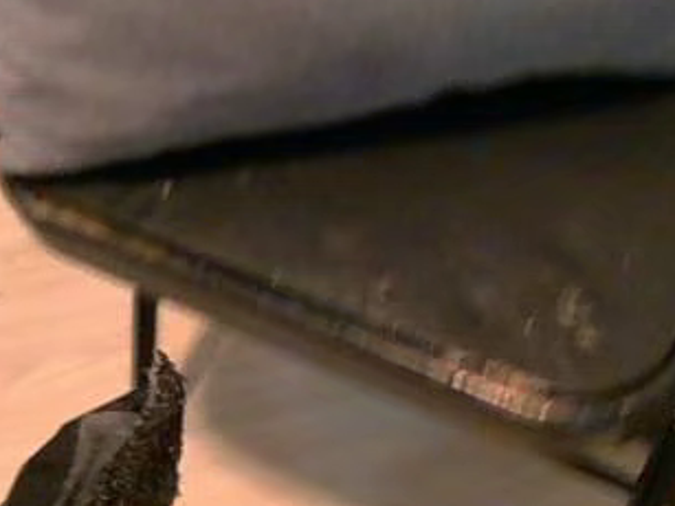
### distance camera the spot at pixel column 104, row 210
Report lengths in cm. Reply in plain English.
Maybe 44.7 cm.

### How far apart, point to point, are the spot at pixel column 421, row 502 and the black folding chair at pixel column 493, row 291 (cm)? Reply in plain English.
That's roughly 41.7 cm.

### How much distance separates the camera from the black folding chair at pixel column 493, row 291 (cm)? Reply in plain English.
It's about 39.9 cm away.

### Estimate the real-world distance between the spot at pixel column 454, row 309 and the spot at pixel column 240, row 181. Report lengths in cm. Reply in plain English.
About 12.6 cm, straight-line.

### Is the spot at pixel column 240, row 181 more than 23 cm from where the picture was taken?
Yes.

